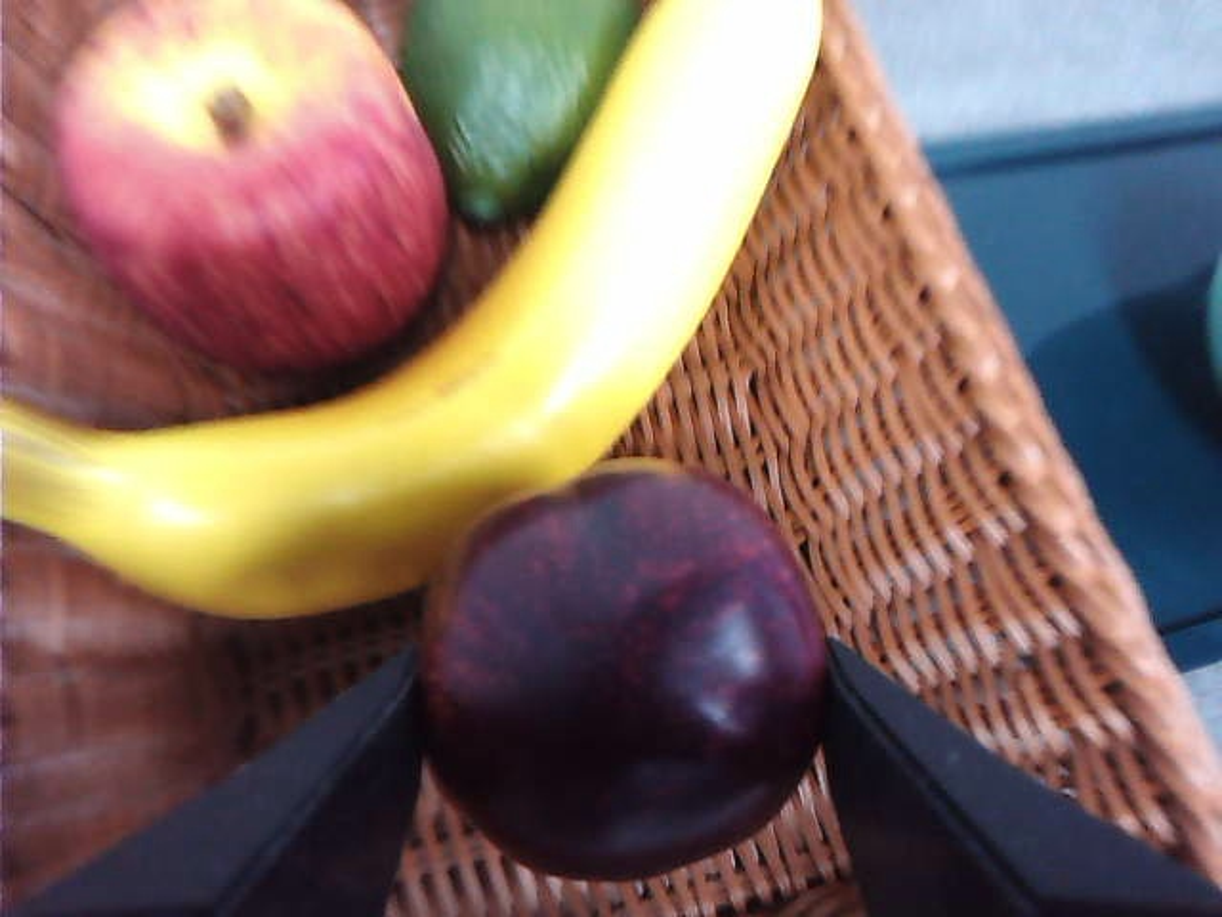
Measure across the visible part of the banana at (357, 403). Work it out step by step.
Physical span ≈ 15.4 cm
Endpoints: (98, 562), (784, 142)
Span in the image = √((784 − 98)² + (562 − 142)²) = 804 px
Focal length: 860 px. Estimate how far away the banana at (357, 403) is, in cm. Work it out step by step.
Depth = focal length × physical span ÷ span in the image = 860 × 15.4 ÷ 804 = 16.5 cm
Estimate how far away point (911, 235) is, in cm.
18.0
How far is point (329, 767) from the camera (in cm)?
8.9
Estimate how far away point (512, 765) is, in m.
0.103
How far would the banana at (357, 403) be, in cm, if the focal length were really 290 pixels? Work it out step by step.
Depth = focal length × physical span ÷ span in the image = 290 × 15.4 ÷ 804 = 5.6 cm
